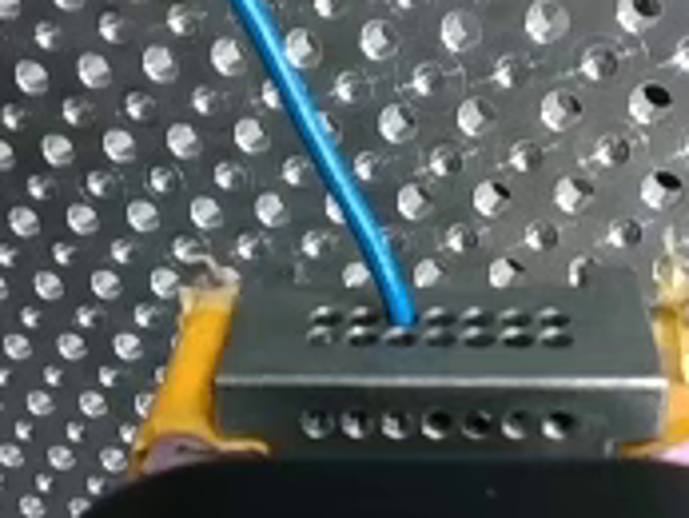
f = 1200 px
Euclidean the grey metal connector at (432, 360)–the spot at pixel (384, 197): 18 cm
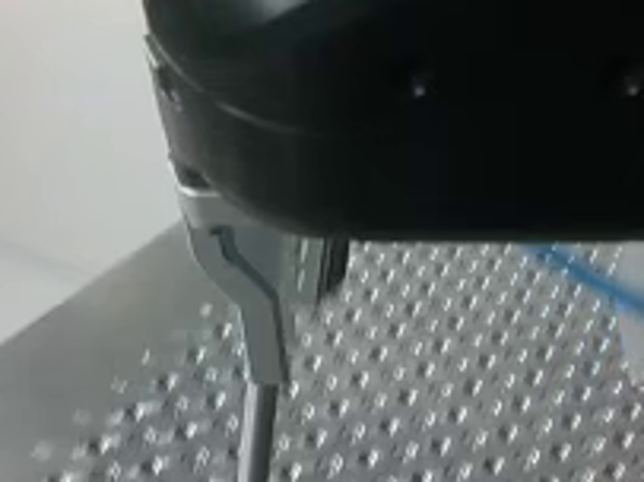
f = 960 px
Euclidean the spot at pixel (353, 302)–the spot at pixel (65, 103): 119 cm
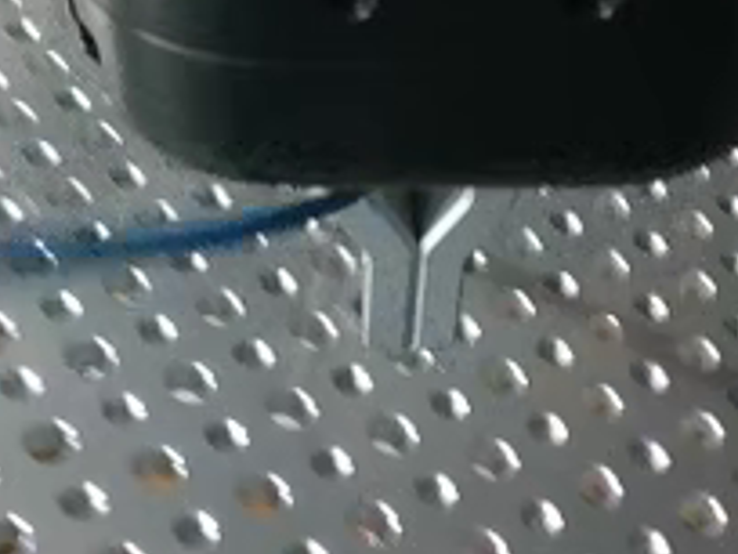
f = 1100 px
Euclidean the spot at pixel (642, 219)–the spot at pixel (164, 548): 14 cm
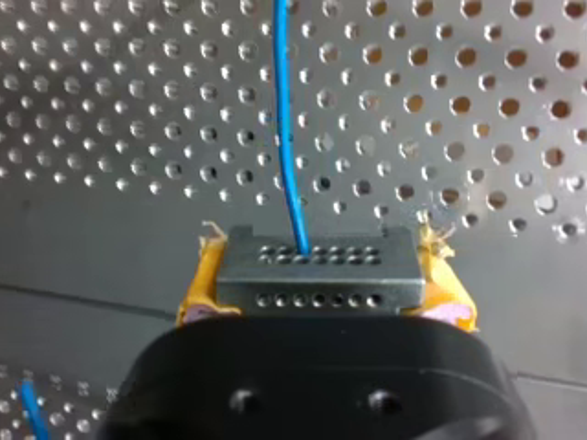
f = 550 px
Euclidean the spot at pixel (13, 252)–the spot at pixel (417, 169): 24 cm
